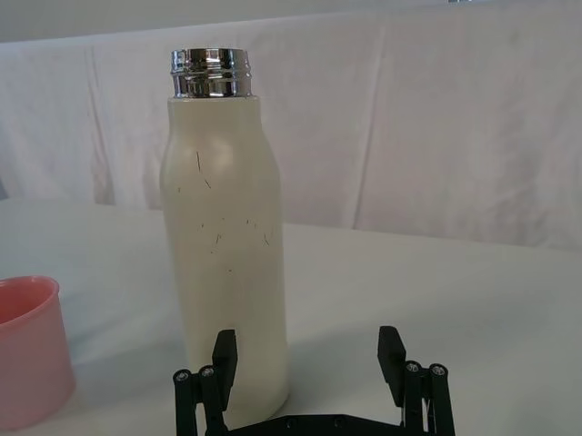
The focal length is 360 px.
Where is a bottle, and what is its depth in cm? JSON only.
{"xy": [219, 177], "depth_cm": 17.2}
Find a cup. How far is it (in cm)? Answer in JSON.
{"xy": [37, 379], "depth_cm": 23.1}
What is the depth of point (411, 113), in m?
0.511
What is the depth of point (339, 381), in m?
0.264
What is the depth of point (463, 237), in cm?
55.1
